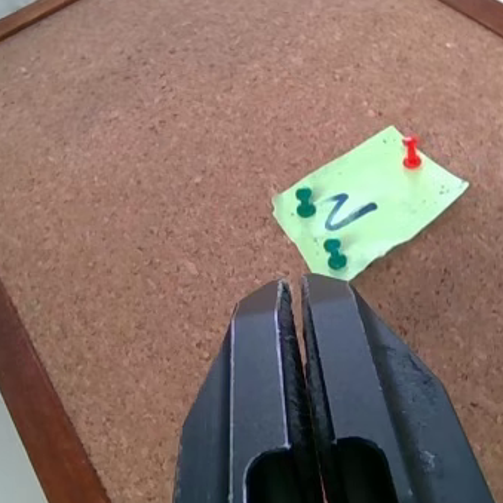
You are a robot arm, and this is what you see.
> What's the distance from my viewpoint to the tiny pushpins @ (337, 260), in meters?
It's 0.233 m away.
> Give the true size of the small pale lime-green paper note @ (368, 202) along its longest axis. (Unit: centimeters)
Around 7.0 cm, longest side.
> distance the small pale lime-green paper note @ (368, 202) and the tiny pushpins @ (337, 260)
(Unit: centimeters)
Somewhere around 3.1 cm.
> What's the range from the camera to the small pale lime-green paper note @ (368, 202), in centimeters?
Around 24.5 cm.
